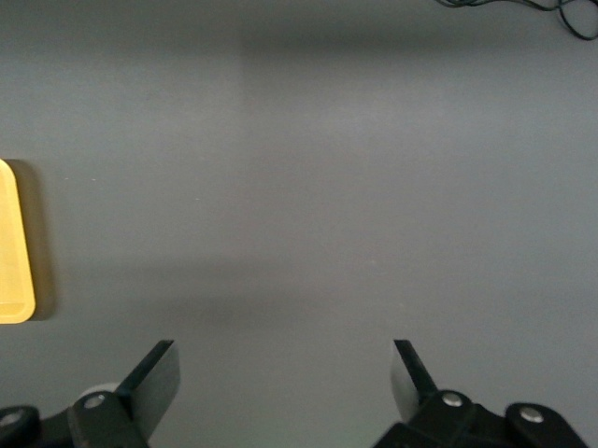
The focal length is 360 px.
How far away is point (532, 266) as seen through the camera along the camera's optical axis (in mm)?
574

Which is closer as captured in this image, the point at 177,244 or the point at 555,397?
the point at 177,244

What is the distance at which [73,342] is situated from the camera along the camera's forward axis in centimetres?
60.6

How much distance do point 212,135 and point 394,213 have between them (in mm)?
303

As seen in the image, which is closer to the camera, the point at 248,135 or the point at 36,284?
the point at 248,135

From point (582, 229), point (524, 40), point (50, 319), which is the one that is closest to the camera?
point (524, 40)

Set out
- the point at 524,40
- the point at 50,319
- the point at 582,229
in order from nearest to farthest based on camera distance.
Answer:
the point at 524,40
the point at 582,229
the point at 50,319

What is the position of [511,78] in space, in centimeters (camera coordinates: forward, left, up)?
(52.6, -30.9, 21.6)

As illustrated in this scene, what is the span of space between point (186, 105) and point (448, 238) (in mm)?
451

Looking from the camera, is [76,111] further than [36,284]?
No

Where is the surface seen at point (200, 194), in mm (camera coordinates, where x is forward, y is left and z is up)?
(560, 156, 48)

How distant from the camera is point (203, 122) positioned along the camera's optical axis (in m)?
0.541

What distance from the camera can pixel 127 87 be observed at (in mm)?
533

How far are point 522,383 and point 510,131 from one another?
1.383 feet

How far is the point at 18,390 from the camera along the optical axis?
623 millimetres

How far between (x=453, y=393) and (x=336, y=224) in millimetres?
463

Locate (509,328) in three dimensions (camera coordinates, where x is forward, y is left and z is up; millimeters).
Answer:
(593, -344, -170)

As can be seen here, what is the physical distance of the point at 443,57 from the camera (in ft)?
1.713

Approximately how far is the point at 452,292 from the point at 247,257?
13.25 inches

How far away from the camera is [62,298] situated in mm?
593

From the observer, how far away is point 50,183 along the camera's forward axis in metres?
0.560

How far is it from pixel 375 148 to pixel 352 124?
0.163 ft

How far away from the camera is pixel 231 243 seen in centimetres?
57.3
